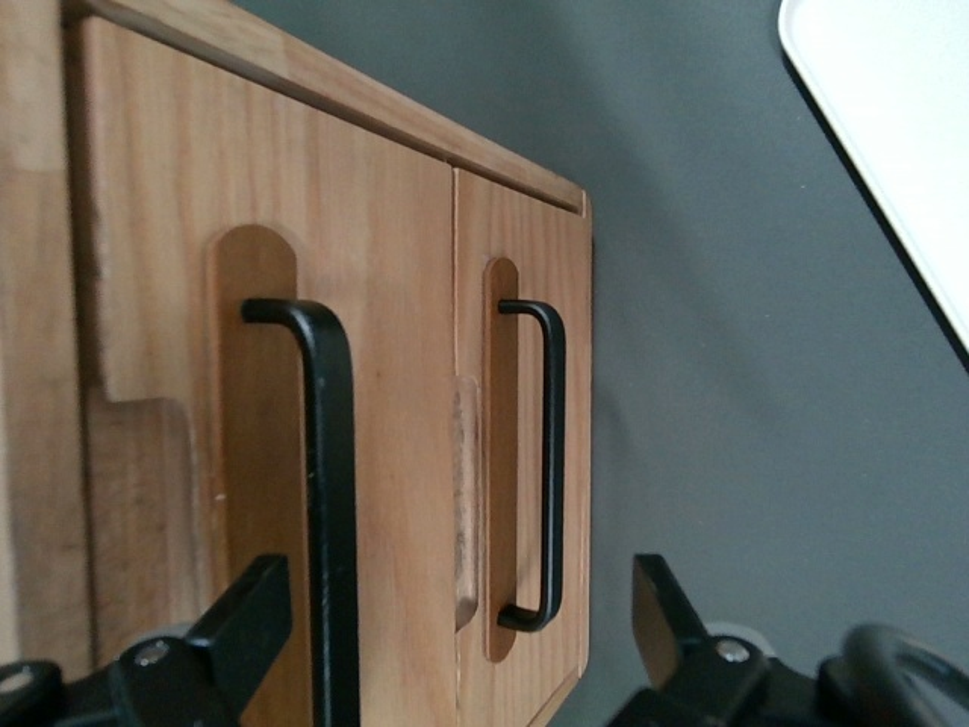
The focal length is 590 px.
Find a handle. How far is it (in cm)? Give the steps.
Position in the image: (324, 349)
Edge pixels: (290, 301), (358, 681)
Size in pixels = √((358 - 290)² + (681 - 301)²) = 386 px
Actual size ≈ 10.9 cm
Depth = focal length × actual size / size in pixels = 590 × 10.9 / 386 = 16.7 cm
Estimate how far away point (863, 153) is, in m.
0.316
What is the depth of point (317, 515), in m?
0.155
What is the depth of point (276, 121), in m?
0.178
